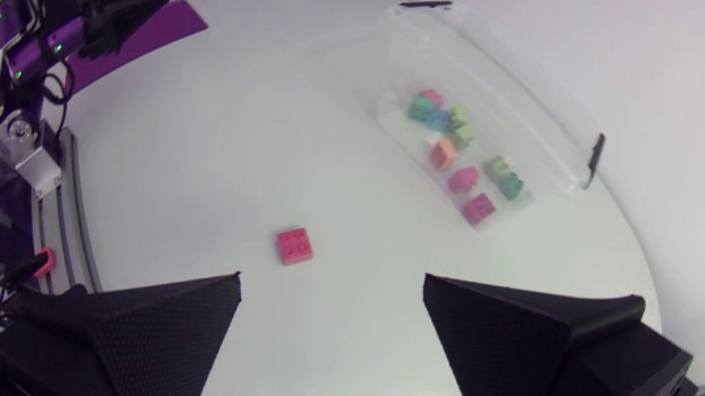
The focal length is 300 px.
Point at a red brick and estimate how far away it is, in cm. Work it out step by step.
Position in the image: (295, 247)
Opposite edges: (288, 228), (297, 262)
Apparent size = √((297 − 288)² + (262 − 228)²) = 35 px
Actual size ≈ 3.8 cm
Distance from the camera = focal length × actual size ÷ apparent size = 300 × 3.8 ÷ 35 = 32.6 cm
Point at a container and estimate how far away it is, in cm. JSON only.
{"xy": [518, 102], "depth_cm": 35.7}
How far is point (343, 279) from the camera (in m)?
0.319
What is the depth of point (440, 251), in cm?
35.0
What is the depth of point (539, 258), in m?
0.364
